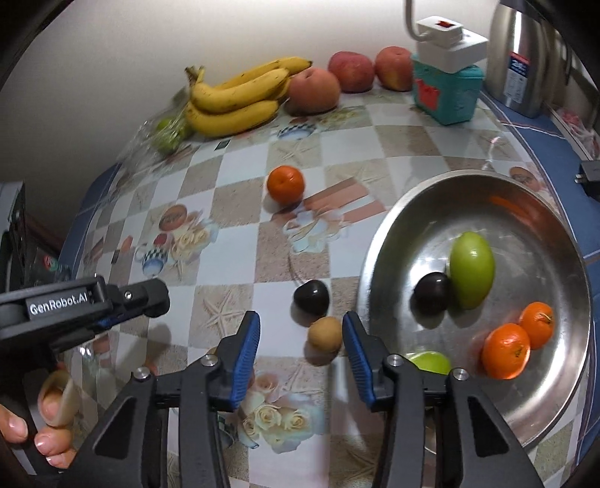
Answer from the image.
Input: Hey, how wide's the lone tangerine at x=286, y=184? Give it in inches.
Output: 1.4 in.
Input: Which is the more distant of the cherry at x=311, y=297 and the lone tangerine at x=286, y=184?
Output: The lone tangerine.
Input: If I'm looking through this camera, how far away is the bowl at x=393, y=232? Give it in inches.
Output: 6.0 in.
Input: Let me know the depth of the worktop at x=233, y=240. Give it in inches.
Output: 8.8 in.
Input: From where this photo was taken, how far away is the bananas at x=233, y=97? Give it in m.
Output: 0.261 m.
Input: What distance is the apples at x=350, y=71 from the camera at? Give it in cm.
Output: 24.8 cm.
